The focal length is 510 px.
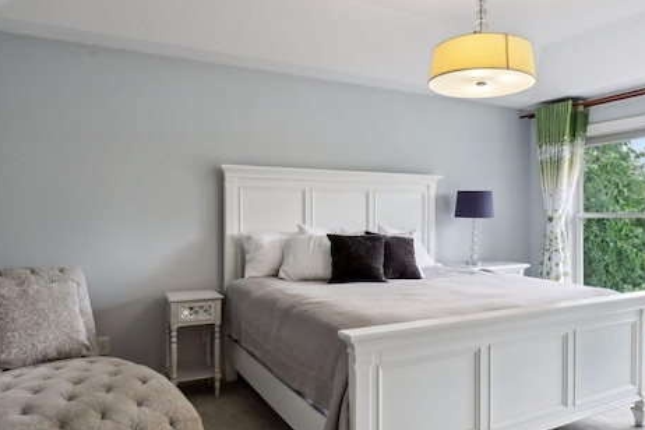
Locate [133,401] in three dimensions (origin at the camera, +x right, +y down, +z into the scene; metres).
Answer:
(-0.73, 0.72, 2.05)

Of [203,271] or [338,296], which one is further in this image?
[203,271]

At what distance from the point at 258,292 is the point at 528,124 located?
3614mm

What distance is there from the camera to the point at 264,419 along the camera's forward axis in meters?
2.99

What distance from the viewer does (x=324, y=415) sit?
7.03 feet

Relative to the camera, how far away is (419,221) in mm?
4510

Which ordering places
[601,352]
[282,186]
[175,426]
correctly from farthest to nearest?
[282,186], [601,352], [175,426]

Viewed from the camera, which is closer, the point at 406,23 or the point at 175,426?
the point at 175,426

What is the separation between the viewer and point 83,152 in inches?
136

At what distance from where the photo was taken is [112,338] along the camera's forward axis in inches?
138

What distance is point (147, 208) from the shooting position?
3616 millimetres

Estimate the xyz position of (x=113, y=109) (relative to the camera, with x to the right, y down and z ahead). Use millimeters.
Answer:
(-1374, -700, 3531)

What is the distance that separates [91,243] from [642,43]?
415 cm

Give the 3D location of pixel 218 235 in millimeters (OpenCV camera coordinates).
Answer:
(-755, 150, 3830)

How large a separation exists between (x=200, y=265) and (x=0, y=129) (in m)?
1.47

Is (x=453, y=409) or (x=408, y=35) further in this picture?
(x=408, y=35)

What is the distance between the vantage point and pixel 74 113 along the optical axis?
3437 millimetres

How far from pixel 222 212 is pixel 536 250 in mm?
3305

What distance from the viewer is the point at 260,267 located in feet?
11.9

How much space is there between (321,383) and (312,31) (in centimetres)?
250

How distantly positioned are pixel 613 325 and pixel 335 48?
8.60ft

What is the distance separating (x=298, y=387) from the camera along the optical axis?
236cm

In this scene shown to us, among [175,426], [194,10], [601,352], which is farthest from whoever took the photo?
[194,10]
